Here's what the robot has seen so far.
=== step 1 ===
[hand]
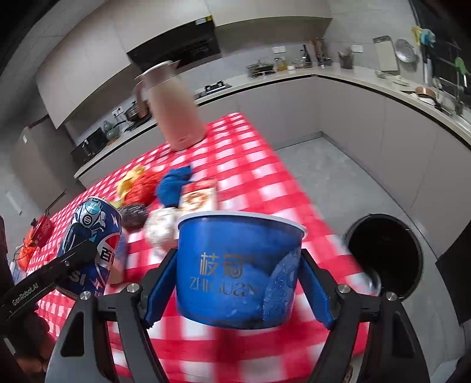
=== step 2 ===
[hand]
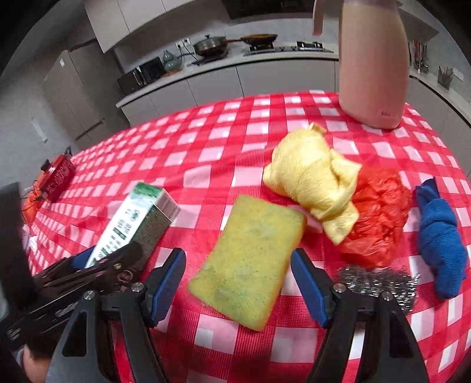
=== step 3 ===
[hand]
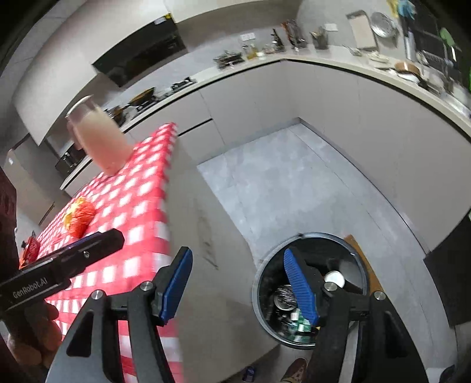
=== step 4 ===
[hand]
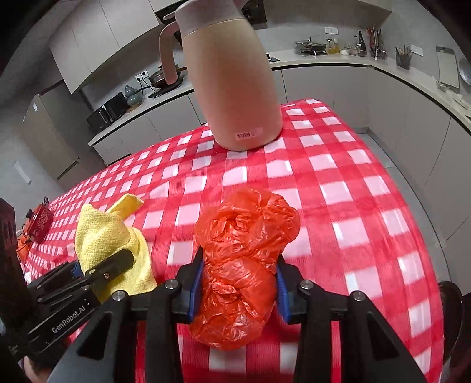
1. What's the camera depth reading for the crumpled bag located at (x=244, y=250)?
3.5 inches.
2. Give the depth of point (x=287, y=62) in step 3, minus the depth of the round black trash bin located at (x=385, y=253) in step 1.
32.8 inches.
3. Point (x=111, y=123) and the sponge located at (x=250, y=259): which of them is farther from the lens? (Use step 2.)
Point (x=111, y=123).
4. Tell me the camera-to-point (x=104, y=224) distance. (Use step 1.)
4.9 inches.
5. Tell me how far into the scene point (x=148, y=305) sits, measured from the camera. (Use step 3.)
2.5 inches.
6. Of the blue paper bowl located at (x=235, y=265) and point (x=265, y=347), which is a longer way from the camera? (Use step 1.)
Point (x=265, y=347).
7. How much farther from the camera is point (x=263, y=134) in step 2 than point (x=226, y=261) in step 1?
7.0 inches.
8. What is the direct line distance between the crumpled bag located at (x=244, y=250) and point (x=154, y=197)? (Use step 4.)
9.6 inches.
